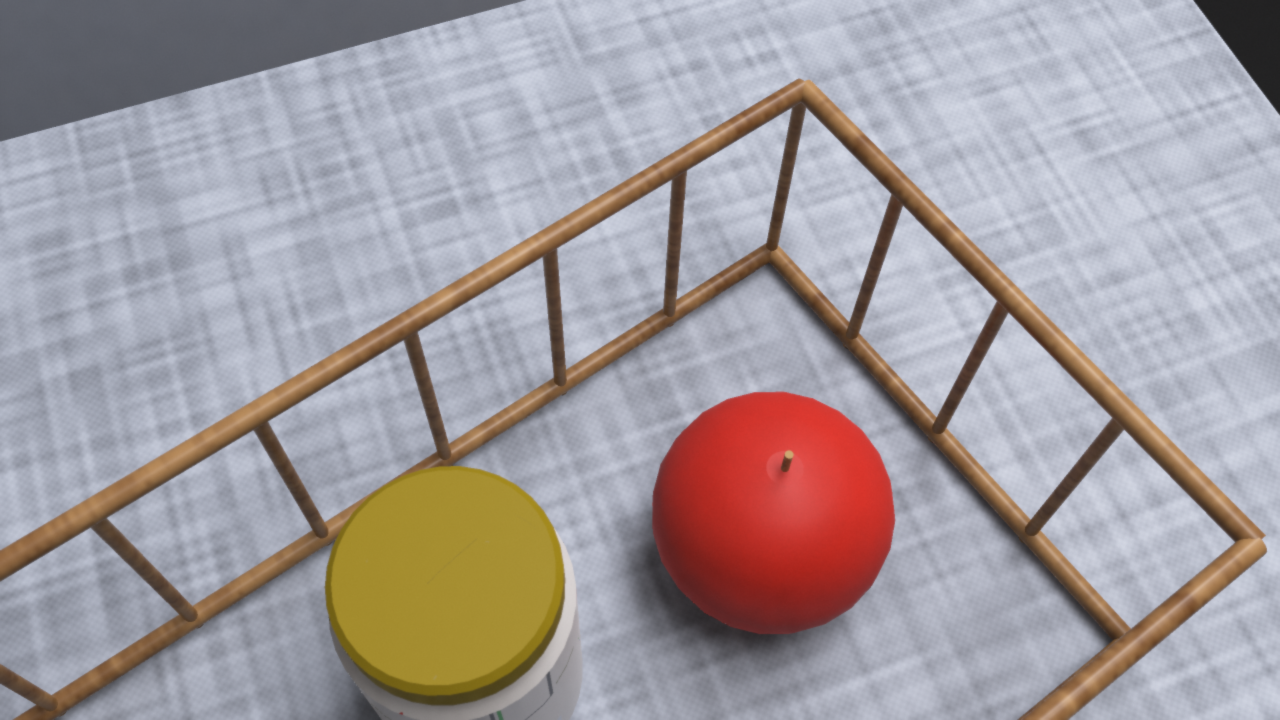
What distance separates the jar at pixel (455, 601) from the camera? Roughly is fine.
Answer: 13 inches
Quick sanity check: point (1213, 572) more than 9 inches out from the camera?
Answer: yes
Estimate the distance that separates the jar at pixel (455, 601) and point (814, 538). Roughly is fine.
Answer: 4 inches
